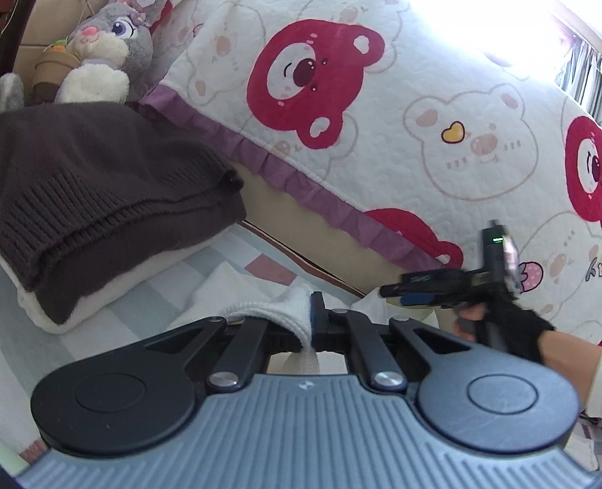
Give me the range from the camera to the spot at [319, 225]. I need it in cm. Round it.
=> 49 centimeters.
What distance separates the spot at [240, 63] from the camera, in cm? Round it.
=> 44 centimeters.
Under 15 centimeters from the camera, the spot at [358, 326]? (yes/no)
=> Yes.
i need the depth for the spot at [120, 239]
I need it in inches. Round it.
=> 8 inches.
